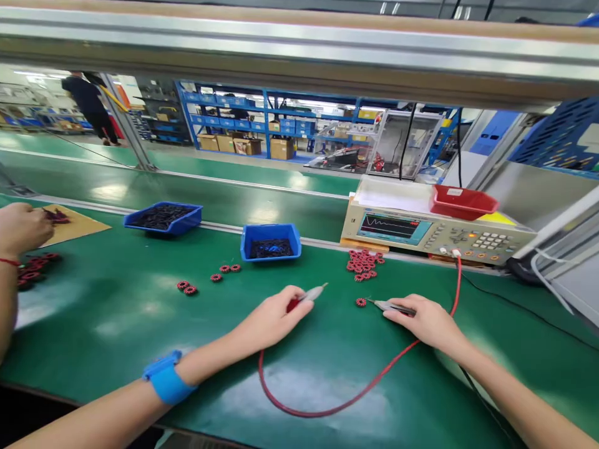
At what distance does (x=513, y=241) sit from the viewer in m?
0.37

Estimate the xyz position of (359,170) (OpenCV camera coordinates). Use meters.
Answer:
(0.499, -0.590, 1.580)

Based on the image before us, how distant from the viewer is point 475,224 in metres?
0.38

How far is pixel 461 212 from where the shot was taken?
39.6cm

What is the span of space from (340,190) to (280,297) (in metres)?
1.30

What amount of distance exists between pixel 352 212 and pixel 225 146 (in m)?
5.42

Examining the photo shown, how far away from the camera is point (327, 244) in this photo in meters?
0.51

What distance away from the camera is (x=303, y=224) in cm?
172.2

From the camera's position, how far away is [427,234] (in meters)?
0.43

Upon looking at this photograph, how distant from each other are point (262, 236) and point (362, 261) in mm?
263

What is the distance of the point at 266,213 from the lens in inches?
78.62

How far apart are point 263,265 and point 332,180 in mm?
1094

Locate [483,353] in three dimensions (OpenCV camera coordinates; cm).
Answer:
(22.0, 20.6, 20.2)

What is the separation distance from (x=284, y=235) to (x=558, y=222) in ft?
2.00

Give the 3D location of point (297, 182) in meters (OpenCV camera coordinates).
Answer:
(-0.038, -1.476, 5.377)

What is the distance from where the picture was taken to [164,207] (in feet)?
1.91

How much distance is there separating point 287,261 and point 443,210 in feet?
1.27

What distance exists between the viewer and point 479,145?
2.608 feet
